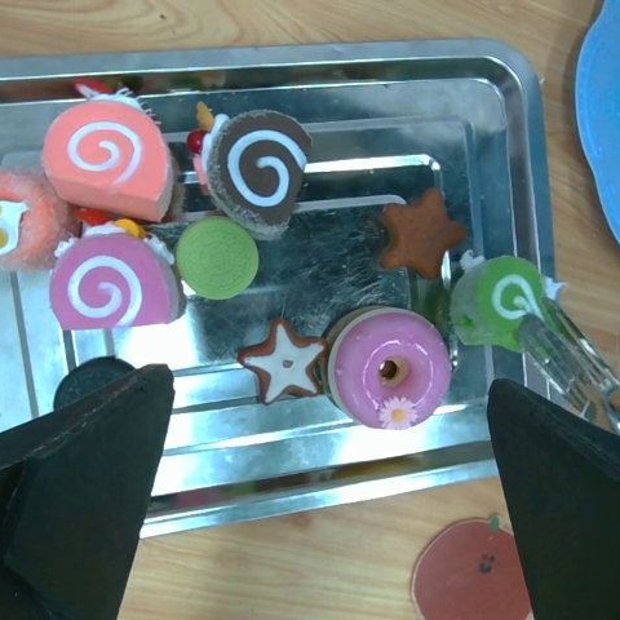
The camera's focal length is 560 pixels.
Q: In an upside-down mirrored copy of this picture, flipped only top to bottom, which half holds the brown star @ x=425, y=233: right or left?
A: Right
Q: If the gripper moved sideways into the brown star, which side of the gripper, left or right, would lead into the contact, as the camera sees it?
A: Right
